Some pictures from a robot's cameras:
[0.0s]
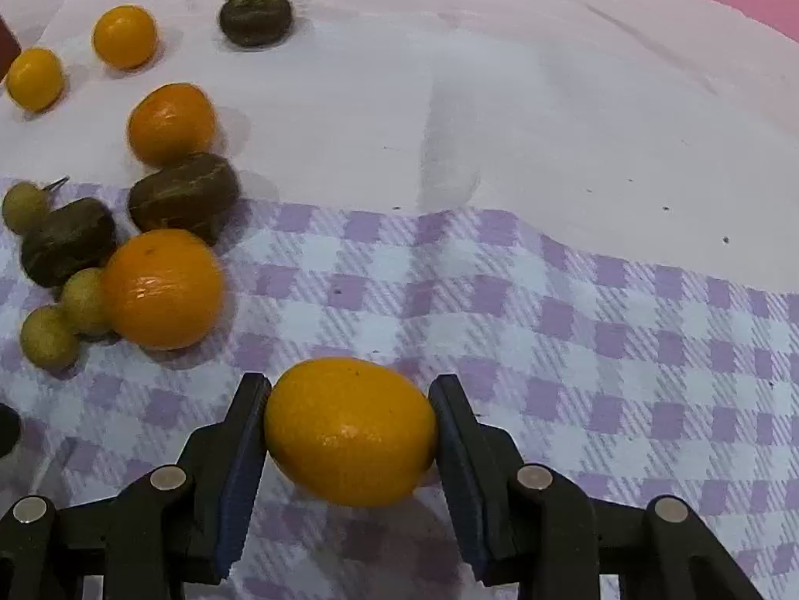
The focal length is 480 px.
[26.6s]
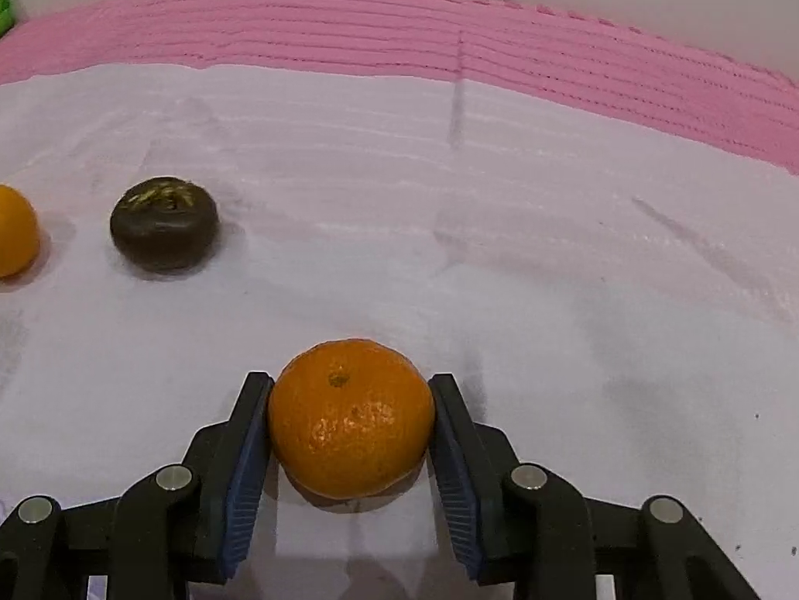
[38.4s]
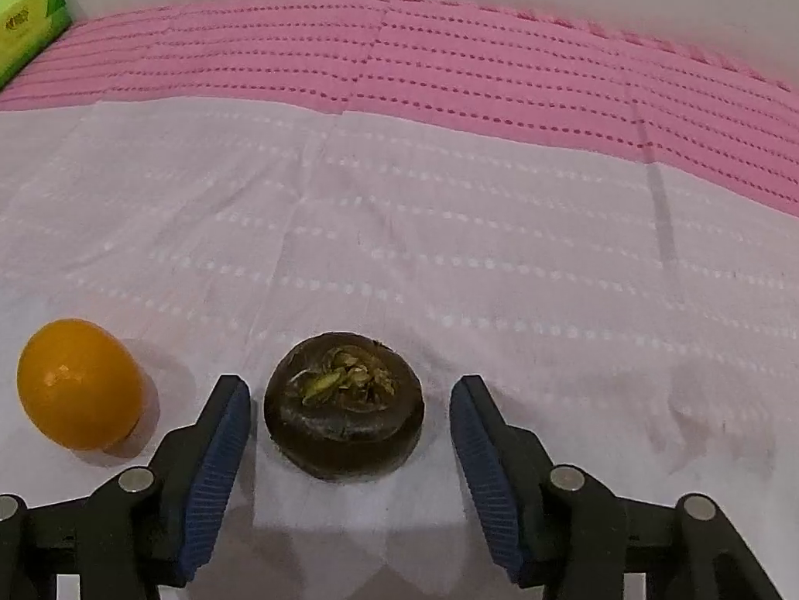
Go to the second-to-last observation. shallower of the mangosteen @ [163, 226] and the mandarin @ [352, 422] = the mandarin
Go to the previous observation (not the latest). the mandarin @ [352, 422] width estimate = 36 millimeters
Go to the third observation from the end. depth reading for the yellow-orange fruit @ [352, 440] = 94 millimeters
